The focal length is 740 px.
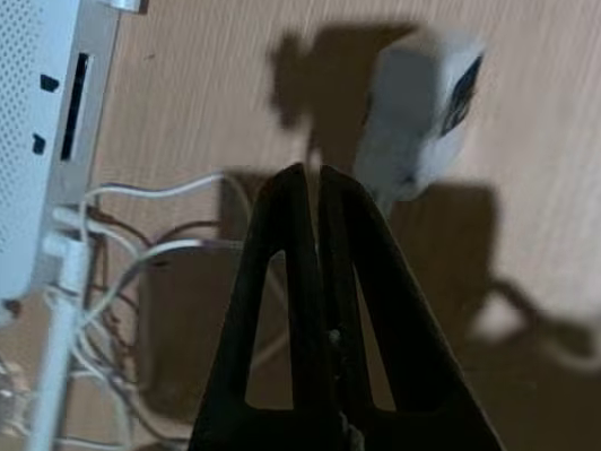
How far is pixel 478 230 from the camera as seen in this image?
33.6cm

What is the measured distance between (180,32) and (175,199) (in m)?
0.09

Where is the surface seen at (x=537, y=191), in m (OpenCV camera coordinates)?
(0.102, -0.015, 0.326)

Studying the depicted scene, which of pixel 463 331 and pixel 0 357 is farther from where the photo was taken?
pixel 0 357

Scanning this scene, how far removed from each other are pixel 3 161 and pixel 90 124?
0.05 metres

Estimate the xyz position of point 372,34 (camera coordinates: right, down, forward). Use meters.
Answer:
(0.033, -0.090, 0.348)

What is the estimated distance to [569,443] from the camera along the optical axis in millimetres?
326

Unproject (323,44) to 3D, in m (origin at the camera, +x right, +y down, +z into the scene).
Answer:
(0.011, -0.088, 0.358)

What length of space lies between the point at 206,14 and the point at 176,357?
7.24 inches

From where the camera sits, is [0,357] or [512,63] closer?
[512,63]

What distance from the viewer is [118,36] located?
0.40 metres

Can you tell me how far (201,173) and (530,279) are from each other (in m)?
0.17

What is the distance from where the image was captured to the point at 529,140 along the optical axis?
1.068ft

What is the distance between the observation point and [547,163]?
12.73 inches

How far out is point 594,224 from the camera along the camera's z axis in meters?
0.32

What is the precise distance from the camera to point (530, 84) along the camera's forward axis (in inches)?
12.73

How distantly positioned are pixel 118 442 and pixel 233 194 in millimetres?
166

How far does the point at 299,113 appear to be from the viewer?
14.37 inches

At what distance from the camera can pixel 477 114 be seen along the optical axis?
0.33 metres

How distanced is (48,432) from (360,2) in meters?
0.30
